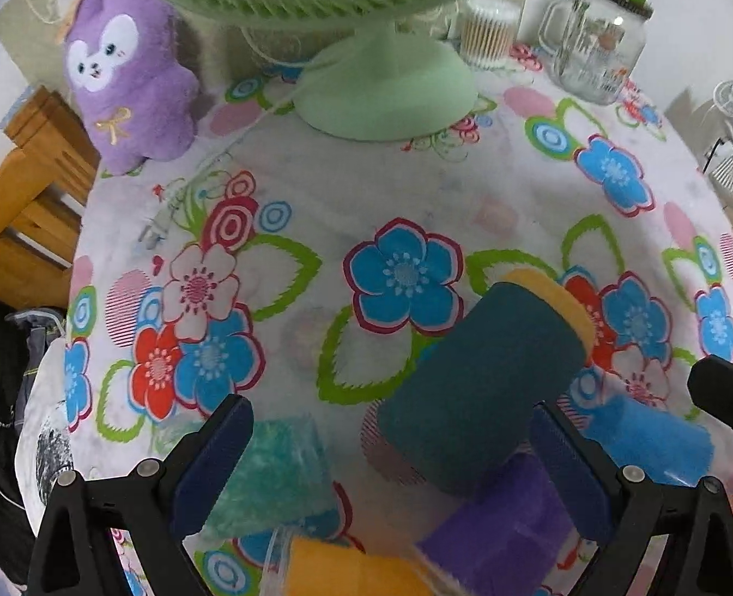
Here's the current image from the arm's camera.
distance from point <353, 62> to the orange cup at <352, 583>: 365 mm
nearest to cam (point <167, 240>|the orange cup at <352, 583>): The orange cup at <352, 583>
farther item, point <370, 429> vs point <595, 138>: Point <595, 138>
